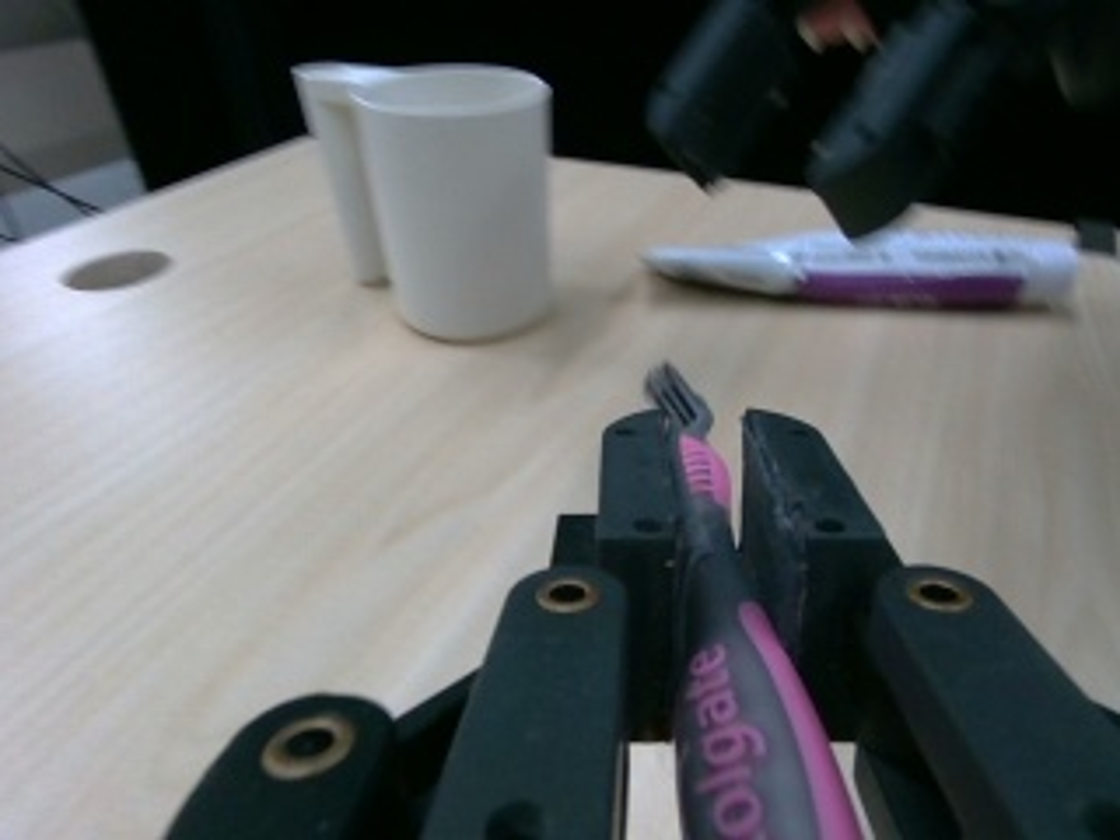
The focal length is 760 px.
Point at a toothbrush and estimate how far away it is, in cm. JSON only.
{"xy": [761, 782], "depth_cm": 5.3}
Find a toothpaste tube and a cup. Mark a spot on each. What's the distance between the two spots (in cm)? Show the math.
Toothpaste tube: pixel (904, 267), depth ≈ 33.7 cm
Cup: pixel (428, 131), depth ≈ 26.7 cm
Offset in the image plane ≈ 19.5 cm
Depth offset = 33.7 − 26.7 = 7.0 cm
Distance = √(offset in the image plane² + depth offset²) = √(19.5² + 7.0²) = 20.7 cm
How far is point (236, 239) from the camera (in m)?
0.42
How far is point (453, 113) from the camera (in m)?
0.27
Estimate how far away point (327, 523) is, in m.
0.24
